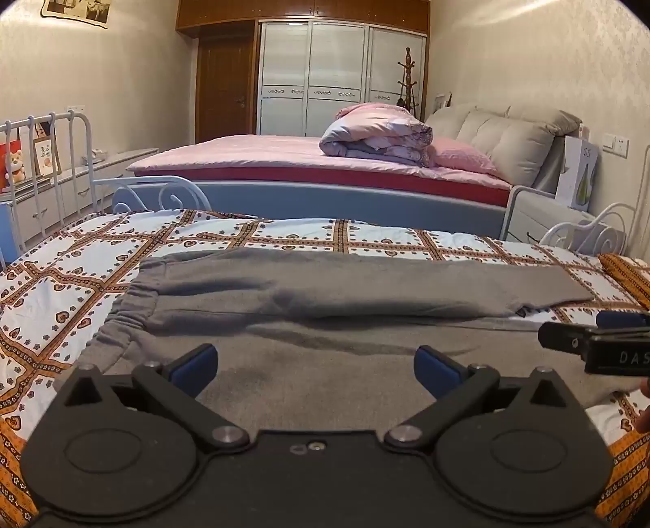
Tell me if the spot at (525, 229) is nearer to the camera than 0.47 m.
No
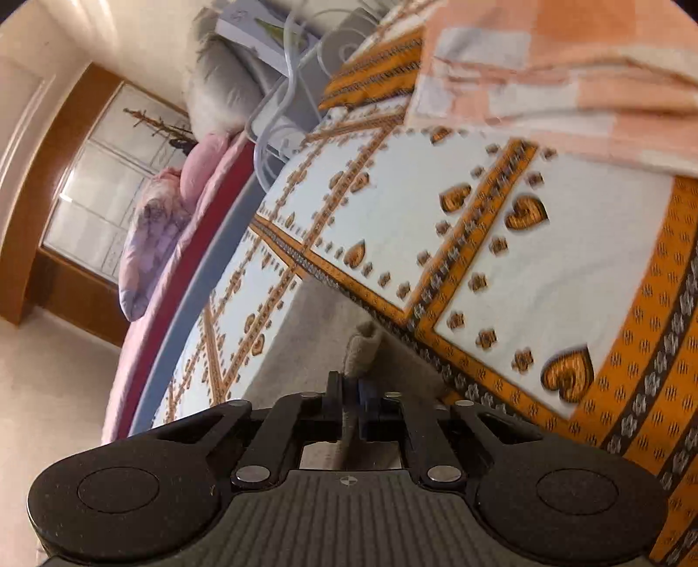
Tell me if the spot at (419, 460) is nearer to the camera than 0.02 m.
No
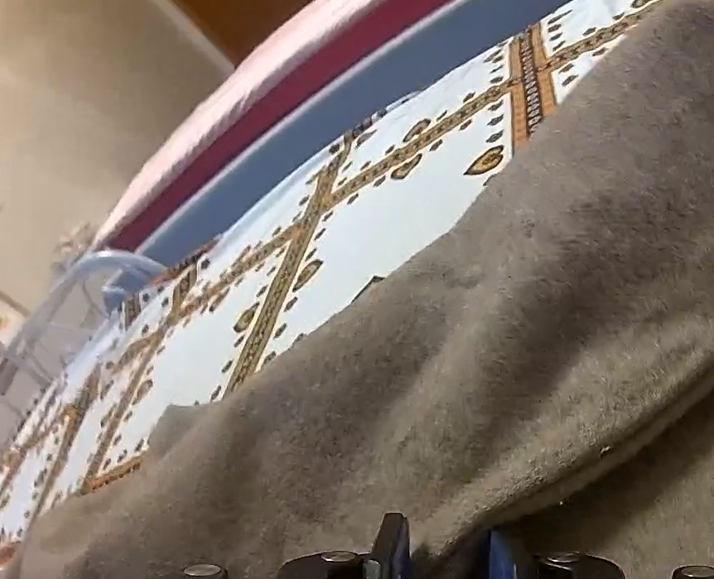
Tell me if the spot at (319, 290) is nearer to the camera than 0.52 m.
Yes
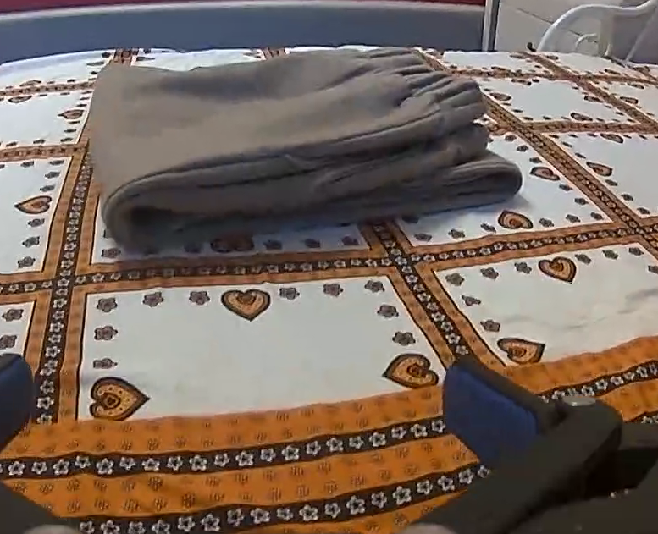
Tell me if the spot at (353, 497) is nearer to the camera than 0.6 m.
Yes
